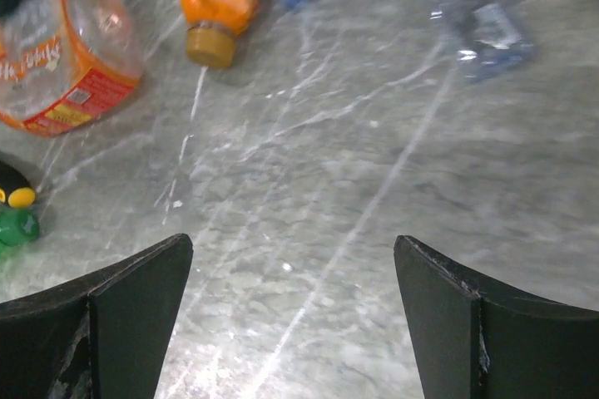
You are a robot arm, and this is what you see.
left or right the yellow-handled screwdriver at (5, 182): left
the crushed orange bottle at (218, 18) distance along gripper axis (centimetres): 22
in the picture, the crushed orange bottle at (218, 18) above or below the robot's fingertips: above
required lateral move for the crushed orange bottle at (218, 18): left
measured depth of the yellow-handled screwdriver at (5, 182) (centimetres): 32
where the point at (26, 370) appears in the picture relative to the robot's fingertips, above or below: below
